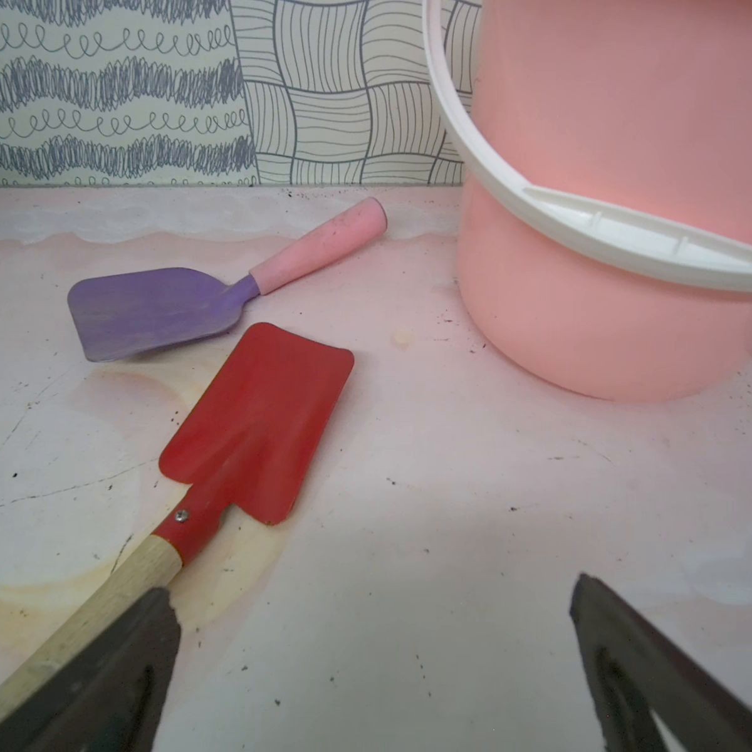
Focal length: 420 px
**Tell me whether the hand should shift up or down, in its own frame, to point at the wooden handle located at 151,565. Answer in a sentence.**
Move down.

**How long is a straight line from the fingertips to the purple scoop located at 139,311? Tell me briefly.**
0.212 m from the fingertips.

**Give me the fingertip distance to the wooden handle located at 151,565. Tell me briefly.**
Looks like 0.106 m.

